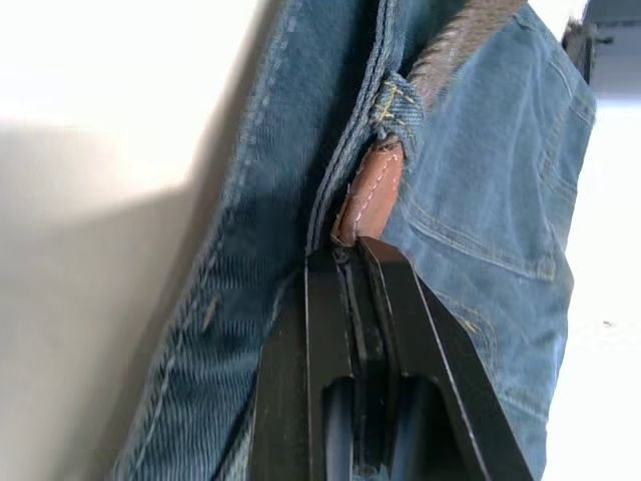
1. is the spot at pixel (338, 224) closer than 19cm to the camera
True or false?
True
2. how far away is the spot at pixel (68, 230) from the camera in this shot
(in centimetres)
From the viewpoint of this photo, the spot at pixel (68, 230) is 7.3cm away.
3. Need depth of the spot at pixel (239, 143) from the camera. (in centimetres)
The spot at pixel (239, 143) has a depth from the camera of 8.3cm.
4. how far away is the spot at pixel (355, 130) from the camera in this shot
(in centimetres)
The range from the camera to the spot at pixel (355, 130) is 9.2cm.
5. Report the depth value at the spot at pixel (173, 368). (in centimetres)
Looking through the camera, the spot at pixel (173, 368) is about 7.9cm away.
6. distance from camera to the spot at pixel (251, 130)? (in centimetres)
From the lens, the spot at pixel (251, 130) is about 8.4cm away.
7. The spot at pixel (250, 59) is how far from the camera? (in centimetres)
The camera sees the spot at pixel (250, 59) at a depth of 9.7cm.
